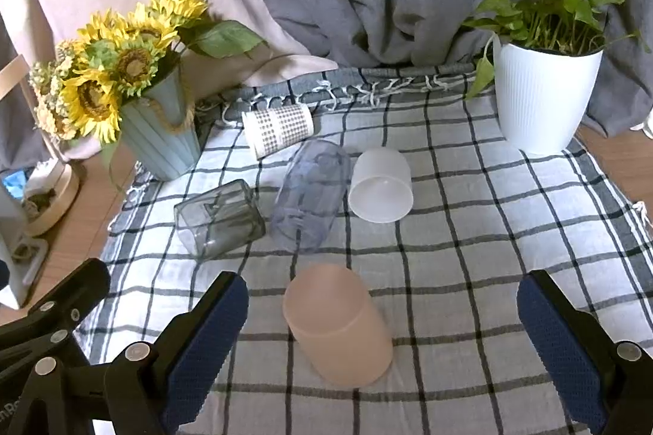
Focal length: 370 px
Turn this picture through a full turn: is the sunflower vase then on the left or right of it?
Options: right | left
left
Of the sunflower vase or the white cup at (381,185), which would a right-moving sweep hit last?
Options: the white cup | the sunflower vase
the white cup
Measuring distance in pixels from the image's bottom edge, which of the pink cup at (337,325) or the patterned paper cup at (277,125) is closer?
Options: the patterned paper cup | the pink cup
the pink cup
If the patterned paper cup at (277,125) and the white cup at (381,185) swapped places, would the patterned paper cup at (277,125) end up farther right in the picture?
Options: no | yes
yes
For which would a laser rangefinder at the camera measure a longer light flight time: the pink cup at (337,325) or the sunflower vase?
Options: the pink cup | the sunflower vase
the sunflower vase
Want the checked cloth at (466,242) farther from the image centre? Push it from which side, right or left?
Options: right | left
left
